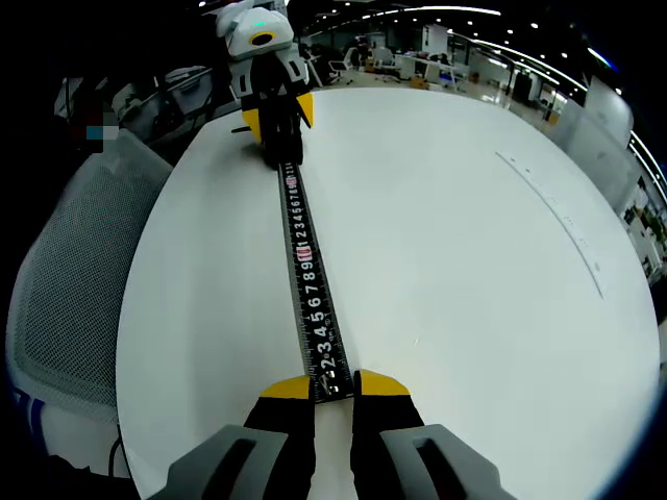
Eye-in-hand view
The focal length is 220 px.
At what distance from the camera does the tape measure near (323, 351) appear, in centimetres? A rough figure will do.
Roughly 12 centimetres.
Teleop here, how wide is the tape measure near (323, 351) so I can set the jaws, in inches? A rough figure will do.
Roughly 1 inch.
